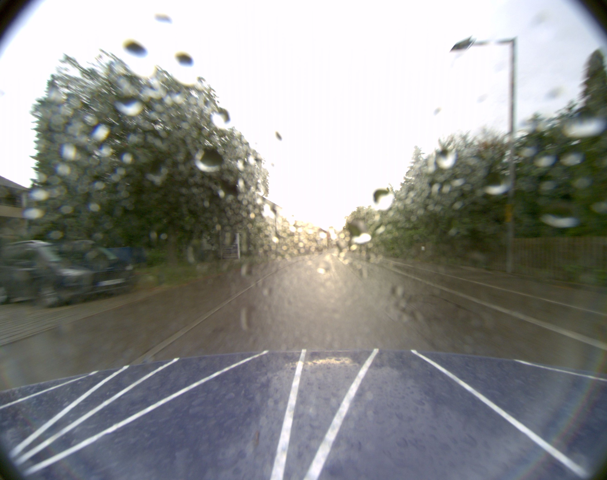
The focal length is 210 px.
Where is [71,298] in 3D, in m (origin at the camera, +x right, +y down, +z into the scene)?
(-5.47, 1.33, 5.01)

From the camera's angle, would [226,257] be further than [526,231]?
Yes

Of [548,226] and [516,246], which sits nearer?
[548,226]

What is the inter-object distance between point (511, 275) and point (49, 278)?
43.9ft

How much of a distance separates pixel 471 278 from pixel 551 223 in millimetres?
2993

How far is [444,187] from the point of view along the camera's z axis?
8402 mm

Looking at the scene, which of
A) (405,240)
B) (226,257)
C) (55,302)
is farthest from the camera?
(405,240)

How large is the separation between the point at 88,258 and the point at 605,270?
14.2 meters

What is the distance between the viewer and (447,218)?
873cm

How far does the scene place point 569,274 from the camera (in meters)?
5.66

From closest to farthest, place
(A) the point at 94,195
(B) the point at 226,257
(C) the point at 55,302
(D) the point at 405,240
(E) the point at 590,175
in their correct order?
(C) the point at 55,302, (E) the point at 590,175, (A) the point at 94,195, (B) the point at 226,257, (D) the point at 405,240

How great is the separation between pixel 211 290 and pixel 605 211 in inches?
430

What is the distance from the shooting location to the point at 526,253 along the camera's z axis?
22.7 feet

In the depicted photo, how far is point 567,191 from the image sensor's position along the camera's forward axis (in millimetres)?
6371

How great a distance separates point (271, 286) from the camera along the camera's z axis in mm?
7938

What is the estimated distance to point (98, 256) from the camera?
21.7 feet

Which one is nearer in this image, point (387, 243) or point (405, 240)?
point (405, 240)

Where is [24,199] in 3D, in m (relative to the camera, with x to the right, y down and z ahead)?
(-28.31, -4.33, 21.51)

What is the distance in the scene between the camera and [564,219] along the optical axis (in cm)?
638

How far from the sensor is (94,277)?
211 inches

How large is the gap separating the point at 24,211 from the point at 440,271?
3652 centimetres

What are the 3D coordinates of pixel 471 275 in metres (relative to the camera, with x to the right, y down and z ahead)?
(7.11, 1.43, 9.09)

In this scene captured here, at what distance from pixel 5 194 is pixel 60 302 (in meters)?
29.0
